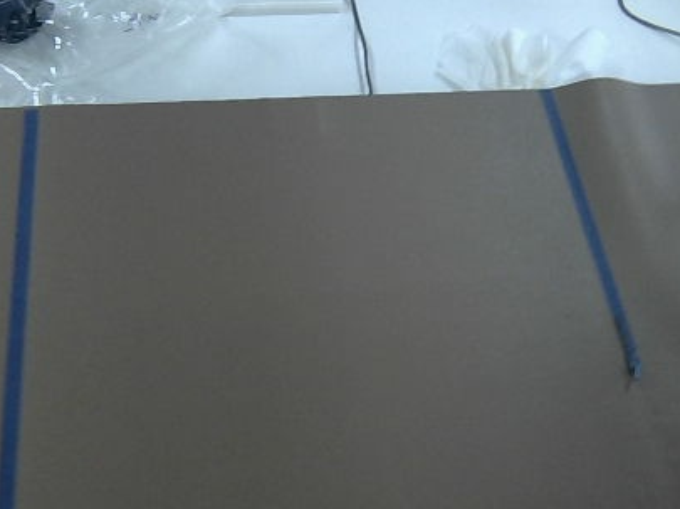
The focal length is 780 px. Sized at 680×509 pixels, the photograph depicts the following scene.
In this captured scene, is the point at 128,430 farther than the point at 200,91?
No

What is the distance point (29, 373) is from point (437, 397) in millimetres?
260

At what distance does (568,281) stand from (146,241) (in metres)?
0.317

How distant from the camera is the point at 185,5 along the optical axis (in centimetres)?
79.3

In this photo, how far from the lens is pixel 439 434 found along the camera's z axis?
1.694 ft

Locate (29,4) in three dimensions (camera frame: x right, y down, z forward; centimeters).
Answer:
(-27.8, -22.4, 69.4)

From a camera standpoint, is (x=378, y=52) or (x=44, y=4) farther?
(x=378, y=52)

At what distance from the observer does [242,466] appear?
478 millimetres

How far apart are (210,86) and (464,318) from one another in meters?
0.352

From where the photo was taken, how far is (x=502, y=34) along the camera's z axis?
885 millimetres

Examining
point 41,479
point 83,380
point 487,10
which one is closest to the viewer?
point 41,479

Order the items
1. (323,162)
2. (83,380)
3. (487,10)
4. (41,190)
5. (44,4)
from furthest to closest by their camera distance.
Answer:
1. (487,10)
2. (44,4)
3. (323,162)
4. (41,190)
5. (83,380)

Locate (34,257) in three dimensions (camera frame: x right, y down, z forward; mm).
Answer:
(-200, 2, 514)

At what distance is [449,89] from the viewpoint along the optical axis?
0.819 meters

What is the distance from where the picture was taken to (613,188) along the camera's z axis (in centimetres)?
65.9

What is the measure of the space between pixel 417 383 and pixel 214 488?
0.493 feet

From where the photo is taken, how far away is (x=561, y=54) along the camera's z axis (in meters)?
0.889

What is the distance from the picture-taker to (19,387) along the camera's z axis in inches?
18.57

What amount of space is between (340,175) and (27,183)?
22.5cm

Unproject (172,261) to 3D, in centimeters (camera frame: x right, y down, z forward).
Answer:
(-11.5, 0.4, 53.5)

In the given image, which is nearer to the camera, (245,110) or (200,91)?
(245,110)

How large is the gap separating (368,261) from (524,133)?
200 mm

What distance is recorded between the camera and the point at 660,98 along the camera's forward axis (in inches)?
28.49
